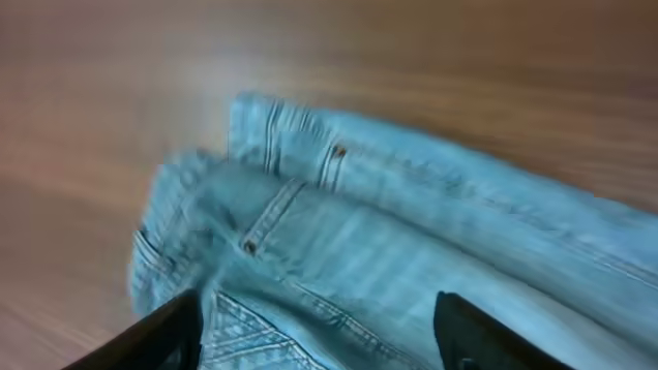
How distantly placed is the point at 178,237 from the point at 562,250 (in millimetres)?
249

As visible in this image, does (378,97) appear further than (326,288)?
Yes

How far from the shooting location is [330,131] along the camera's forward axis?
22.7 centimetres

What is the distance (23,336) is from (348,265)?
390 millimetres

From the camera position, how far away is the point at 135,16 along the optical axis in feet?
1.009

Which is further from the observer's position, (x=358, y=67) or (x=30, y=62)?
(x=30, y=62)

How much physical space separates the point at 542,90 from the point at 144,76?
1.048 feet

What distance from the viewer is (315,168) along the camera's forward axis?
0.227 metres

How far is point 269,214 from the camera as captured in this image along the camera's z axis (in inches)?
8.48

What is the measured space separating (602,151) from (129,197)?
367mm

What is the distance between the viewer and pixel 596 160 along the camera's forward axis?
19.8 centimetres

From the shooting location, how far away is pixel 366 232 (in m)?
0.206

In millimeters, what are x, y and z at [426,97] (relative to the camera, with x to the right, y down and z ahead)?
(66, -59, 228)

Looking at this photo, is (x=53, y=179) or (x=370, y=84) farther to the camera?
(x=53, y=179)

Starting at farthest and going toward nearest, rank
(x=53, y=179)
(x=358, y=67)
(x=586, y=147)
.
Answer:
(x=53, y=179) > (x=358, y=67) > (x=586, y=147)

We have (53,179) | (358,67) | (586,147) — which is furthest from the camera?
(53,179)

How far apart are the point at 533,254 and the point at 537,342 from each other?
5.3 centimetres

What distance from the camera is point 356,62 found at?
24.3 cm

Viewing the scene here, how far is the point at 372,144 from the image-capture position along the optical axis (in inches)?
8.74

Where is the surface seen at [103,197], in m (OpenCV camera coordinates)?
(-0.218, 0.013, 0.320)

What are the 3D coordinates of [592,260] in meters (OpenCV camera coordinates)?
(0.156, 0.045, 0.199)

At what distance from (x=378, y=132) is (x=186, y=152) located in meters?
0.169

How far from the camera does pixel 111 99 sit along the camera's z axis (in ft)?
1.040
